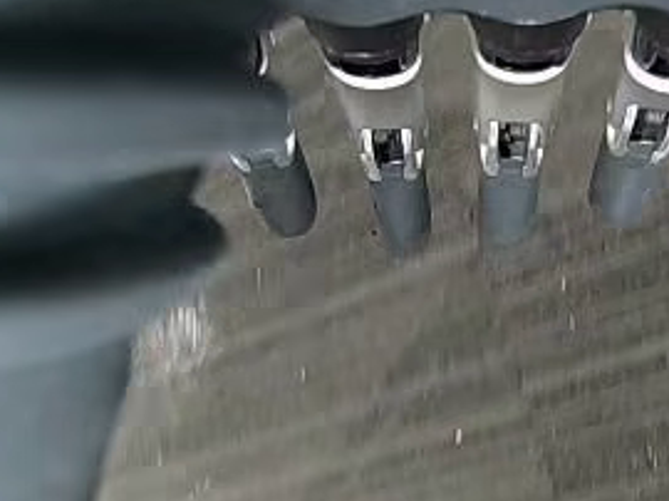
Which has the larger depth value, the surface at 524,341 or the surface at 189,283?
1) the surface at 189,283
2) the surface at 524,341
2
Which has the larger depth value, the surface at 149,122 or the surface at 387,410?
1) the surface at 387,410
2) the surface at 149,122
1
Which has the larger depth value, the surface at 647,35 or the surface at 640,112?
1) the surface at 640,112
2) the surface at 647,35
1
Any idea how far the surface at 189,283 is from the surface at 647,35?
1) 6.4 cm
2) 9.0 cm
2
